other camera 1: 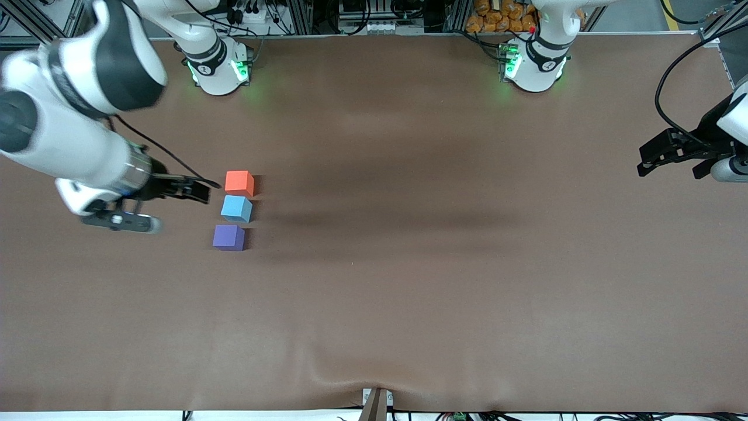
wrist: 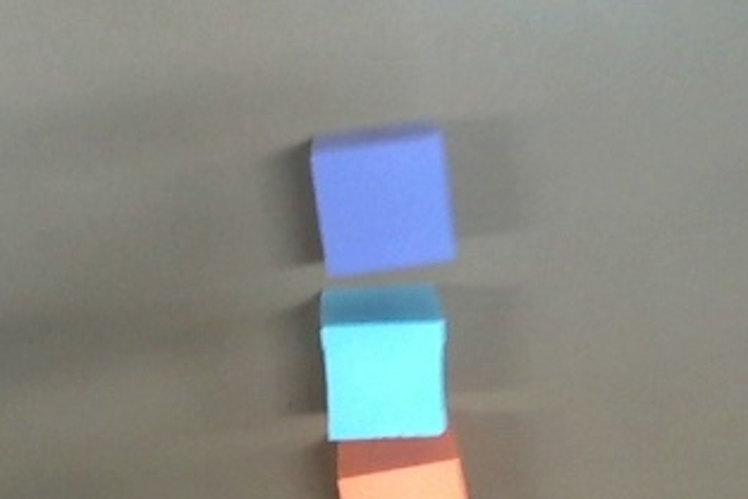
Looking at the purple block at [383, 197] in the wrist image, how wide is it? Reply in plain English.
Looks like 6.3 centimeters.
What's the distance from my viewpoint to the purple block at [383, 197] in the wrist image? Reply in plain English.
I'd estimate 42.8 centimeters.
